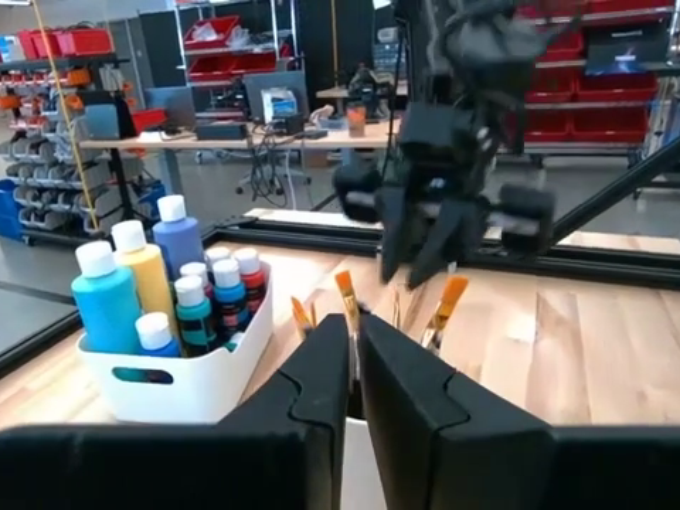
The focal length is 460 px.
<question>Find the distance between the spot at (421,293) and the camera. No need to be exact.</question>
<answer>The depth is 61 cm.</answer>
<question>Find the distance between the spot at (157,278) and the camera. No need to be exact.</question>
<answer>The depth is 42 cm.</answer>
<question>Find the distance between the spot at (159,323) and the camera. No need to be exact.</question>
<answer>The depth is 38 cm.</answer>
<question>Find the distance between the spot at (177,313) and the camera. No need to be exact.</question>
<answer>The depth is 45 cm.</answer>
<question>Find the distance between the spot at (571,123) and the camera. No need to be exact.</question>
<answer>The depth is 398 cm.</answer>
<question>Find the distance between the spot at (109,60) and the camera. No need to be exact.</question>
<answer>The depth is 275 cm.</answer>
